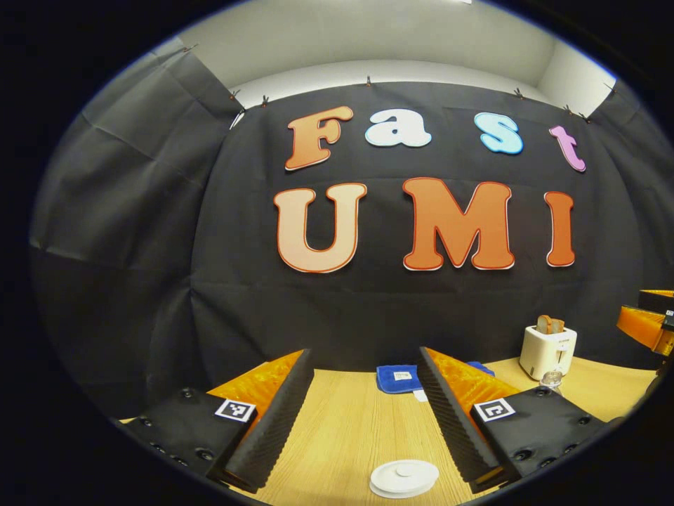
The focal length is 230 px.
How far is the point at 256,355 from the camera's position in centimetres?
69.1

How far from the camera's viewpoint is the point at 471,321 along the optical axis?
55.1cm

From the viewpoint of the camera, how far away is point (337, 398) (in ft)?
1.566

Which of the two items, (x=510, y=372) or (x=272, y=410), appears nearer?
(x=272, y=410)

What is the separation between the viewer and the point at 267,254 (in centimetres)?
69.5

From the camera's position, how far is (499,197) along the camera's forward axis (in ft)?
1.753

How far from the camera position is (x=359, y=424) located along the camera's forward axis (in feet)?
1.140

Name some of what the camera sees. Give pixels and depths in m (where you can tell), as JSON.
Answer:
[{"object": "wooden table", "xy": [349, 429]}, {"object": "white teacup lid", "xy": [404, 478]}, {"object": "folded blue cloth", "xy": [398, 378], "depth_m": 0.541}, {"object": "white toaster", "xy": [547, 351]}]

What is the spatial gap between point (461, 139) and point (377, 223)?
1.519ft

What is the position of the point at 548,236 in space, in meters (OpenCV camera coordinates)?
(0.657, -0.065, 0.466)

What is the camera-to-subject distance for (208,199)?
707mm

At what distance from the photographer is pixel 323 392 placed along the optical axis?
507mm

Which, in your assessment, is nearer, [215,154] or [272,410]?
[272,410]

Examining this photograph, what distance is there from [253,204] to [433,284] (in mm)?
645

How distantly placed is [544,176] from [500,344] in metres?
0.677

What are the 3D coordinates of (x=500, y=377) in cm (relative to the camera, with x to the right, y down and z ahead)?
(47.5, 42.7, 43.8)

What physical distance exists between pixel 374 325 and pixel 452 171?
0.587 meters
